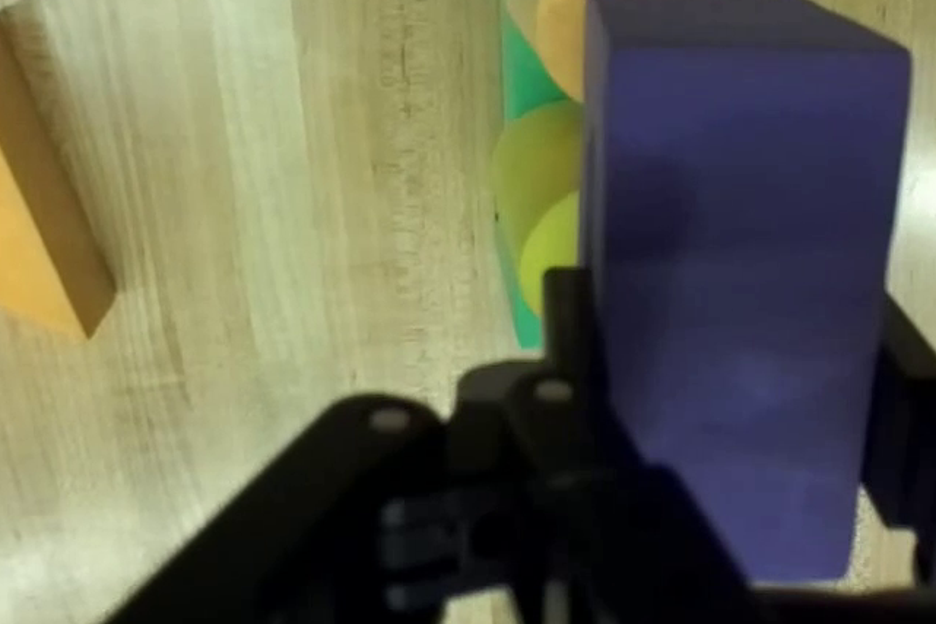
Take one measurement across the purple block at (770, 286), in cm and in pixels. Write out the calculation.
True size ≈ 3.9 cm
Edges: (591, 280), (885, 291)
Size in pixels = √((885 − 591)² + (291 − 280)²) = 294 px
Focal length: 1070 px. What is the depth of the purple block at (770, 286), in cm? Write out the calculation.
Distance = focal length × true size / size in pixels = 1070 × 3.9 / 294 = 14.2 cm
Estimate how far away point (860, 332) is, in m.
0.144
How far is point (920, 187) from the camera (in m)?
0.400
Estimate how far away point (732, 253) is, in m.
0.141
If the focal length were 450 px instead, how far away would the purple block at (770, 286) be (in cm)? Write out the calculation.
Distance = focal length × true size / size in pixels = 450 × 3.9 / 294 = 6.0 cm
